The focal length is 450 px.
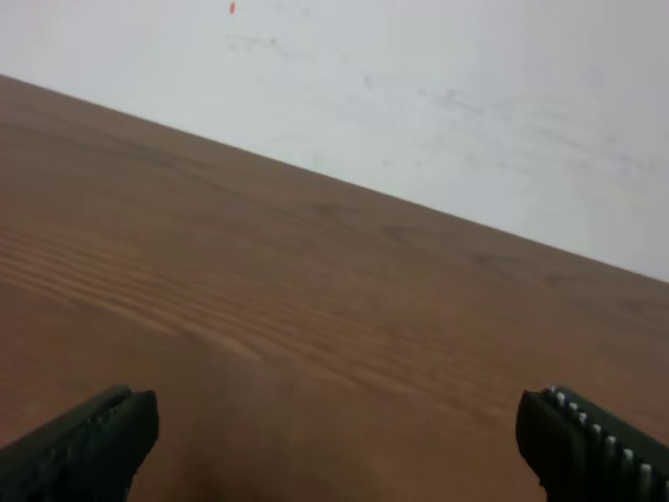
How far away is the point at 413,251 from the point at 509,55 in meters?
0.255

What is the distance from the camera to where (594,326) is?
48.4 cm

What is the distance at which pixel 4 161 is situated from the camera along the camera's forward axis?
44.0cm

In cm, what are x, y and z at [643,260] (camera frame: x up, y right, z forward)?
(-1.3, 43.7, 63.0)

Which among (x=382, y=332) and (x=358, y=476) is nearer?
(x=358, y=476)

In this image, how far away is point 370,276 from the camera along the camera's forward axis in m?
0.445

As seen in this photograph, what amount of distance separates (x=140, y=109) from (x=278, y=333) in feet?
1.390

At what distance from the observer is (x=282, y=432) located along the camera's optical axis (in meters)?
0.277

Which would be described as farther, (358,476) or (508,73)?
(508,73)

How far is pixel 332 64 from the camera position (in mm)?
549

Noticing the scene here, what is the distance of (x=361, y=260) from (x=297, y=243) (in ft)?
0.222

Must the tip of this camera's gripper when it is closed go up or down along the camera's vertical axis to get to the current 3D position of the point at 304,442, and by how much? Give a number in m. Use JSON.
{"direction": "down", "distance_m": 0.083}

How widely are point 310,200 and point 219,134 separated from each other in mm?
171

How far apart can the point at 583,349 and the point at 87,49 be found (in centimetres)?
67.8

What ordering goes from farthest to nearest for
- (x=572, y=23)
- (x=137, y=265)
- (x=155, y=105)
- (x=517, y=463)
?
1. (x=155, y=105)
2. (x=572, y=23)
3. (x=137, y=265)
4. (x=517, y=463)

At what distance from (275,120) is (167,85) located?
0.145 m

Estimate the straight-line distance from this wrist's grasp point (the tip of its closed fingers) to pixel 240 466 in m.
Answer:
0.187

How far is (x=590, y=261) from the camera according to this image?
625mm

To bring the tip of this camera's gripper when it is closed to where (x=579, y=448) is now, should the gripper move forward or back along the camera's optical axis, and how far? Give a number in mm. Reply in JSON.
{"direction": "back", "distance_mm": 18}

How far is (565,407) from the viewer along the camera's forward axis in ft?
0.273

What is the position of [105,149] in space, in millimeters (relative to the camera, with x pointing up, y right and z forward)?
(114, -260, 513)

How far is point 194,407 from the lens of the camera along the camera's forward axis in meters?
0.275

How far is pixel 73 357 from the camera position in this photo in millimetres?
281

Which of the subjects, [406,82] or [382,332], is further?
[406,82]

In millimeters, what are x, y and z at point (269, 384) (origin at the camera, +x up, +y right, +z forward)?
(-90, -44, 306)

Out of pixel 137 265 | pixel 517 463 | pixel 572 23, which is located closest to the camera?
pixel 517 463

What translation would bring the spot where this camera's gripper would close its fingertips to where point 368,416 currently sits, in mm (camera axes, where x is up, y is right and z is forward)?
(-78, 23, 210)
